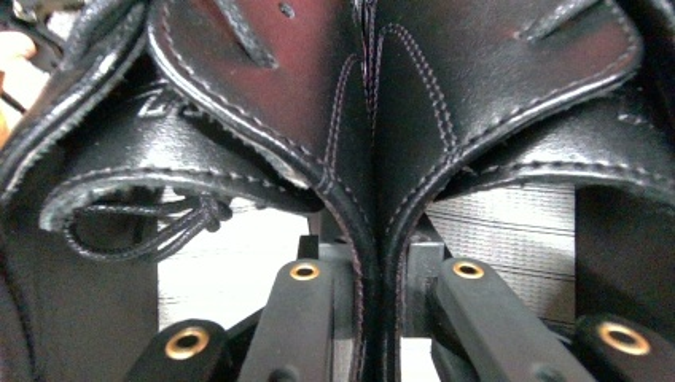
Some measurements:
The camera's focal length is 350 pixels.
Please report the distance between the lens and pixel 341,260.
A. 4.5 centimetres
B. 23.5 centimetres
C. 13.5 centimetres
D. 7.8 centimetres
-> D
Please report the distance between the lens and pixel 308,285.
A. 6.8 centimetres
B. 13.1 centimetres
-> A
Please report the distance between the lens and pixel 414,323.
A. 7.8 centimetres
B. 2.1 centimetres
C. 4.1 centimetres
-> A
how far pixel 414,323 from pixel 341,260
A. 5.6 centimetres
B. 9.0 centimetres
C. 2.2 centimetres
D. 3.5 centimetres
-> C
